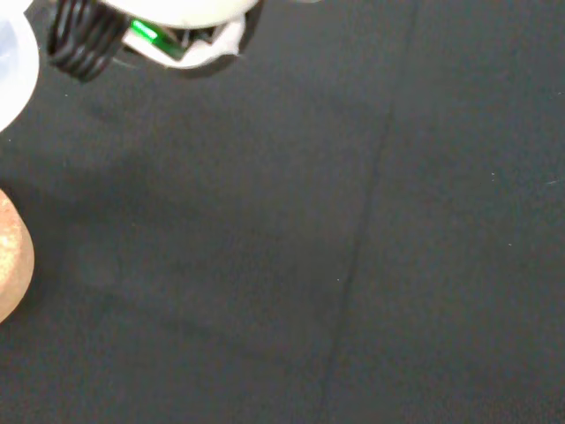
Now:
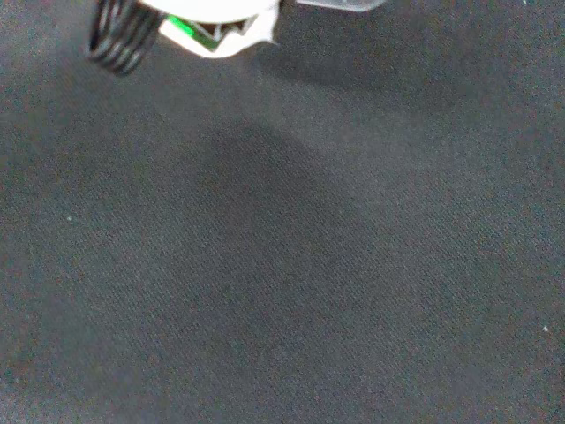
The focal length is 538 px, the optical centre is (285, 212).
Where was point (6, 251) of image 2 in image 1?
[102, 235]
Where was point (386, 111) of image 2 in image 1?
[279, 182]
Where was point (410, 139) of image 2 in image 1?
[290, 195]
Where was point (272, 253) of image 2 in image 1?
[226, 242]
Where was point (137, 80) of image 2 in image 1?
[163, 160]
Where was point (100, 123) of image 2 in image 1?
[146, 179]
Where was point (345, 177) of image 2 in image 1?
[260, 211]
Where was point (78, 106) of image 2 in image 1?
[135, 171]
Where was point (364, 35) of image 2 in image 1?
[271, 146]
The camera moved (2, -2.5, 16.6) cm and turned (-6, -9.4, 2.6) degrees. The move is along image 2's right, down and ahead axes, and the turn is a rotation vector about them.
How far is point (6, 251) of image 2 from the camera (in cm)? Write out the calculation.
In image 1: (102, 235)
Lens distortion: small
Without the rotation = (102, 235) rotated by (6, 9.4, -2.6) degrees = (196, 185)
Disparity in x = 196 - 6 = 190 px
Pixels from centre = 196 - 285 = -89 px
Depth = (focal length * move right - pixels from centre * move ahead) / disparity = (538 * 2 - (-89) * 16.6) / 190 = (1076 - (-1477.4)) / 190 = 2553.4 / 190 = 13.4 cm
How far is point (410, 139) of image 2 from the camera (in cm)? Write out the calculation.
In image 1: (290, 195)
Lens distortion: small
Without the rotation = (290, 195) rotated by (6, 9.4, -2.6) degrees = (378, 135)
Disparity in x = 378 - 410 = -32 px
Pixels from centre = 378 - 285 = 93 px
Depth = (focal length * move right - pixels from centre * move ahead) / disparity = (538 * 2 - 93 * 16.6) / (-32) = (1076 - 1543.8) / (-32) = -467.8 / (-32) = 14.6 cm
